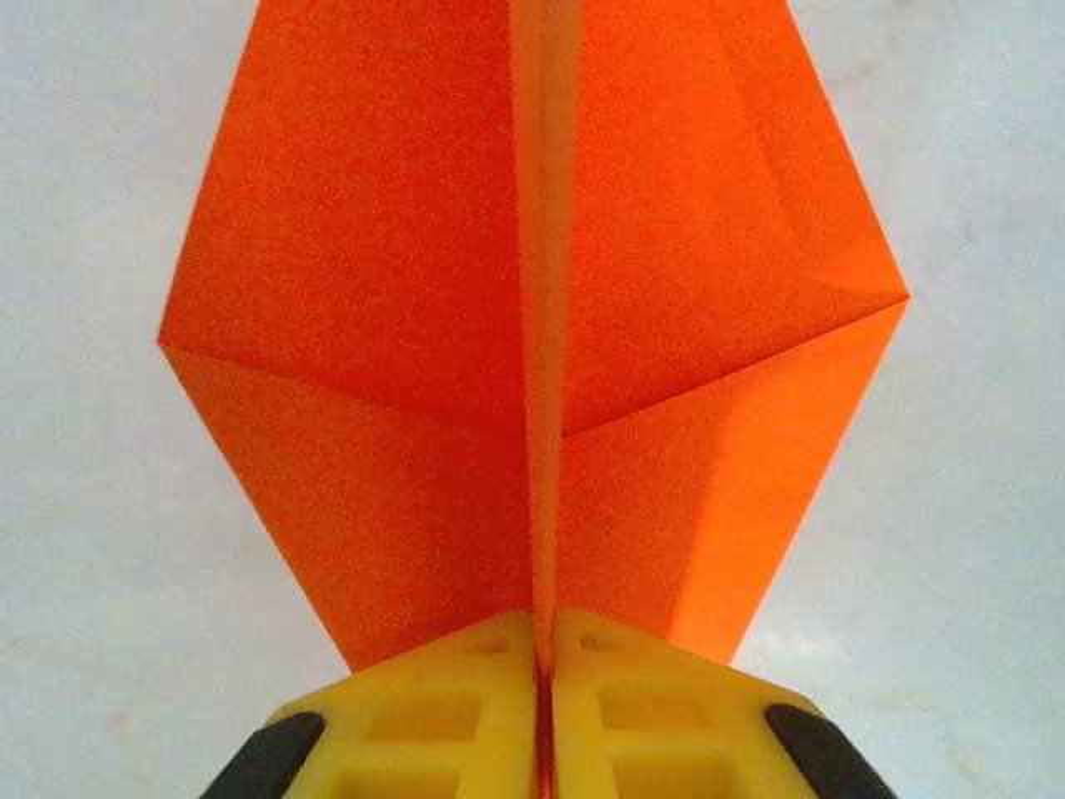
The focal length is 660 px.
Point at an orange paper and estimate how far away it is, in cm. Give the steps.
Position in the image: (456, 265)
Opposite edges: (160, 333), (891, 333)
Size in the image = 891 - 160 = 731 px
Actual size ~ 13.1 cm
Depth = focal length * actual size / size in the image = 660 * 13.1 / 731 = 11.8 cm
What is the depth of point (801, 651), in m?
0.131
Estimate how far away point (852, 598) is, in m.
0.130
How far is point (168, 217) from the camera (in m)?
0.109
